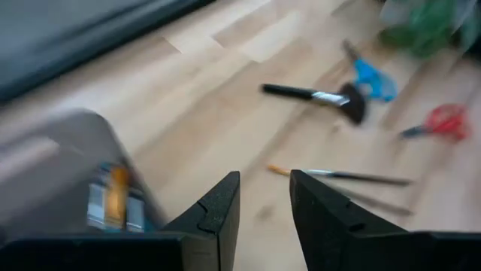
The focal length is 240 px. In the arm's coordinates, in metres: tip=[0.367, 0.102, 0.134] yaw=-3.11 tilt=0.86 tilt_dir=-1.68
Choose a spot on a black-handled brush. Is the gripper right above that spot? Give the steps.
Black-handled brush: at (348, 101)
Spot straight below the gripper: (230, 229)
Offset right in the picture ≈ 0.156 m
Offset up in the picture ≈ 0.165 m
Picture right, in the arm's axes = (cos(yaw), sin(yaw)) = (cos(-3.11), sin(-3.11)) = (-1.000, -0.032)
Picture up, in the arm's axes = (-sin(yaw), cos(yaw)) = (0.032, -1.000)
Move = offset right × picture right + offset up × picture up = 0.156 × (-1.000, -0.032) + 0.165 × (0.032, -1.000) = (-0.151, -0.170) m
Target = tip + move = (0.367, 0.102) + (-0.151, -0.170) = (0.216, -0.068) m
Distance to move = √((-0.151)² + (-0.170)²) = 0.227 m
Lined up (within 0.02 m)? 0.227 ≥ 0.02, so no
